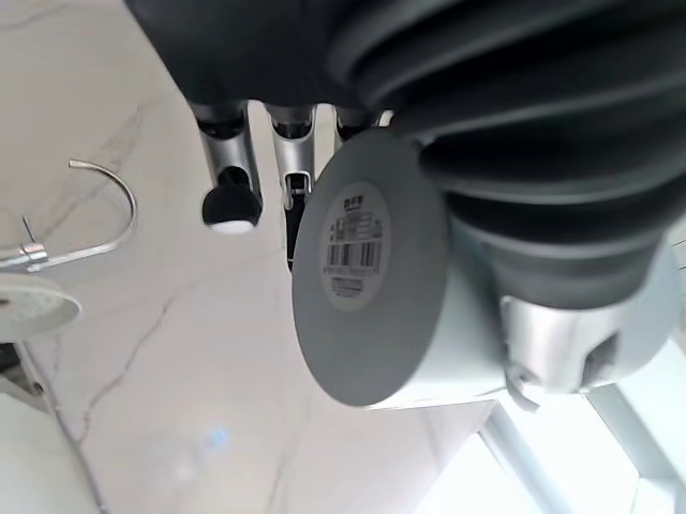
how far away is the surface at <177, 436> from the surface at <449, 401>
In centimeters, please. Estimated: 80.9cm.
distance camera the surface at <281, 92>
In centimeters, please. About 8.0cm from the camera.
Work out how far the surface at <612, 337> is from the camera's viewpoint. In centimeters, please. Around 7.1cm.
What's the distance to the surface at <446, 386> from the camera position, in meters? 0.084m, roughly.
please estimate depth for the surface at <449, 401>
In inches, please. Maybe 4.0in.
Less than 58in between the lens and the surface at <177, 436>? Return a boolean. True
